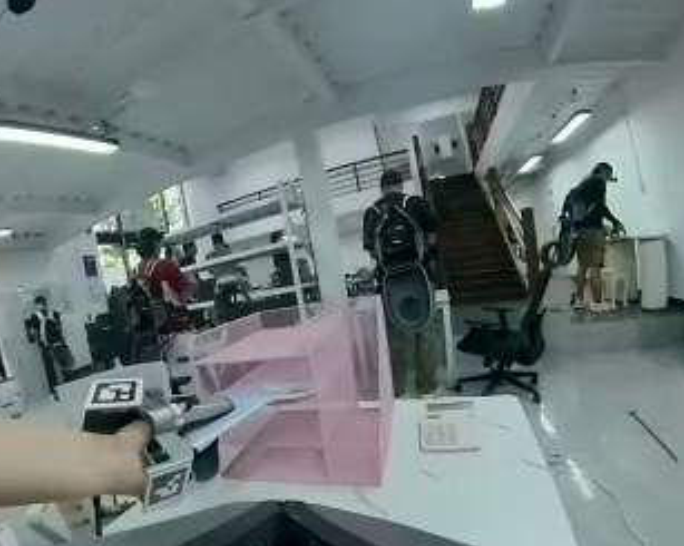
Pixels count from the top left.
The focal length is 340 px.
What distance is there between the spot at (x=306, y=70) and the organizer @ (x=330, y=397), in meters? 2.70 m
Tell me: the spot at (x=313, y=139) or the spot at (x=50, y=444), which is nearer the camera? the spot at (x=50, y=444)
distance from camera to the organizer @ (x=330, y=397), in meters? 0.57 m
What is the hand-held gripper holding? It is holding a thin, flat, pale blue item that looks like paper or a folder.
If I drew a straight line from the spot at (x=299, y=76) to the spot at (x=50, y=444), how long would it be, in meters? 3.38 m
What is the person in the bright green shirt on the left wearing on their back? The person on the left with something dark on their back is wearing a red shirt, not a bright green one.
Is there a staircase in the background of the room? Yes, a dark staircase goes up at the back of the room.
